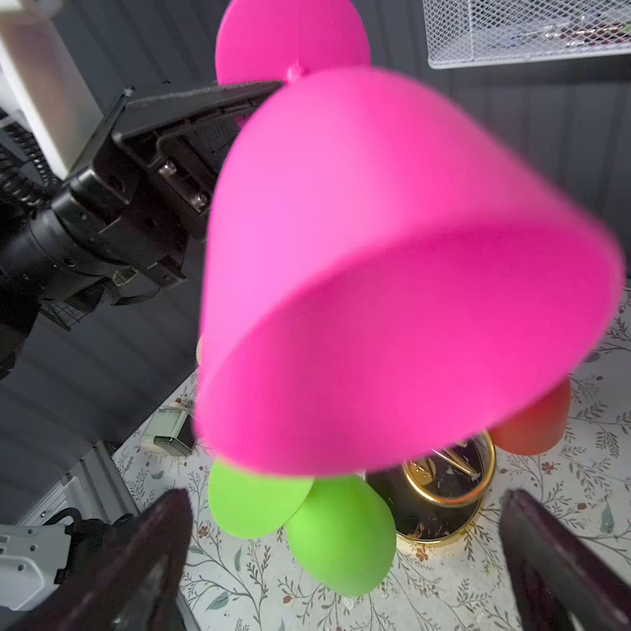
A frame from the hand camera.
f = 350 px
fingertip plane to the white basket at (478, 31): 39 cm
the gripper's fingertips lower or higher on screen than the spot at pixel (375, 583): higher
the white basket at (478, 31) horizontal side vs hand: right
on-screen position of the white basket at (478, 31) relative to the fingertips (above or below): above
